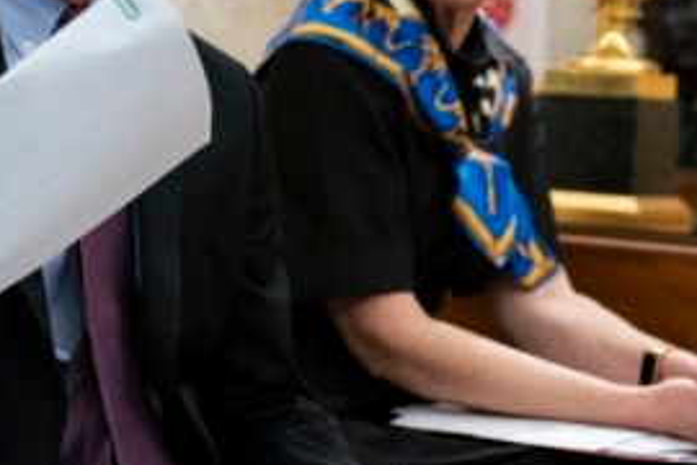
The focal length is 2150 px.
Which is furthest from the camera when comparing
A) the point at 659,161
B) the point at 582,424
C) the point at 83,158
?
the point at 659,161

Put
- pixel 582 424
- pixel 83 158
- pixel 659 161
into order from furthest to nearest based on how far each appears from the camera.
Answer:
pixel 659 161, pixel 582 424, pixel 83 158

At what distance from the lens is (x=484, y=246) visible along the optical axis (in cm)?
273

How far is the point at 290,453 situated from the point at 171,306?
199 millimetres

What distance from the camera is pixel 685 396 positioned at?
8.32ft

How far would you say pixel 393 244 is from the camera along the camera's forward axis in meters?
2.59

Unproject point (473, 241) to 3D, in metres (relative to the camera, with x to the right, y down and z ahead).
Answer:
(0.16, 0.01, 2.73)

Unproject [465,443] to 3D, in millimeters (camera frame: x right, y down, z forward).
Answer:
(139, 249, 2569)

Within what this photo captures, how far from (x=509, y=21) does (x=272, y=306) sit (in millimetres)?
2670

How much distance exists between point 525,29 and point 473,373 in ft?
6.65

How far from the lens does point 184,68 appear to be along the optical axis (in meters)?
1.45

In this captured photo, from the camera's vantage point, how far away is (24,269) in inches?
56.7

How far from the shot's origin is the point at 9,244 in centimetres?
139

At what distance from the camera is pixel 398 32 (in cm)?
268

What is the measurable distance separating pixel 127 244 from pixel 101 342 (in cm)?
9

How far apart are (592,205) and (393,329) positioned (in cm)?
81

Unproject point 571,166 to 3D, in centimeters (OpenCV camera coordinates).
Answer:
(35, -10, 338)

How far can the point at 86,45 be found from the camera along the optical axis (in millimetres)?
1391

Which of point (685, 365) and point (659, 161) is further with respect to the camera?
point (659, 161)

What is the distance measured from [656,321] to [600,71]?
45 cm

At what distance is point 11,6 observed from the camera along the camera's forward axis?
180cm

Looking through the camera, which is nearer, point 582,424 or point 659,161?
point 582,424
